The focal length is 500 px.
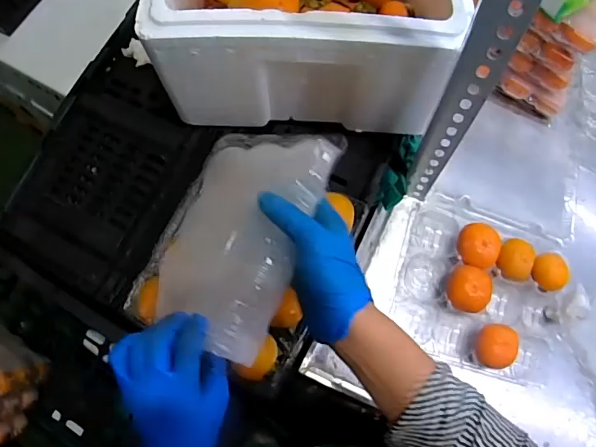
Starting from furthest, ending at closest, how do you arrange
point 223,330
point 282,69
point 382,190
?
1. point 382,190
2. point 282,69
3. point 223,330

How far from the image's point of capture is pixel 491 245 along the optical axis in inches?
22.48

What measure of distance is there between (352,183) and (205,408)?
0.313m

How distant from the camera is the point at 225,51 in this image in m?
0.411

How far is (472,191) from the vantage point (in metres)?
0.619

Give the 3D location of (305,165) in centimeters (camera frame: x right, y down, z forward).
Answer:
(0.6, -4.9, 42.9)

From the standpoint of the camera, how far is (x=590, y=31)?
19.80 inches

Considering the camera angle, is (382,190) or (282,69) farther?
(382,190)

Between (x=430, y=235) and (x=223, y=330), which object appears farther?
(x=430, y=235)

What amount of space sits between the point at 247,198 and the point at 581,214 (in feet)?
1.610

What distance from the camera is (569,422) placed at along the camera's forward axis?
0.570 meters

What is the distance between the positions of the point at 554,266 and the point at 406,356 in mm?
333

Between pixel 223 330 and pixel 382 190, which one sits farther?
pixel 382 190

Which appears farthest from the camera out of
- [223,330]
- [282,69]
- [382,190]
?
[382,190]

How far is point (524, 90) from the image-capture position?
641 millimetres

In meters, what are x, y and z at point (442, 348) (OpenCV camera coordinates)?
(0.176, 0.147, 0.571)

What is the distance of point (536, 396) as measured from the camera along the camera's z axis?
22.54 inches

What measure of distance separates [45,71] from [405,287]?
0.829m

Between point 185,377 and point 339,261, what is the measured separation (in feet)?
0.460

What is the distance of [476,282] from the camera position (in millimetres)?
557

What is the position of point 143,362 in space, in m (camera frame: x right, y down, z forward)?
(-0.113, 0.104, 0.350)

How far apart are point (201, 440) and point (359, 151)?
0.370 metres

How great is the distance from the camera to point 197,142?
0.569 meters
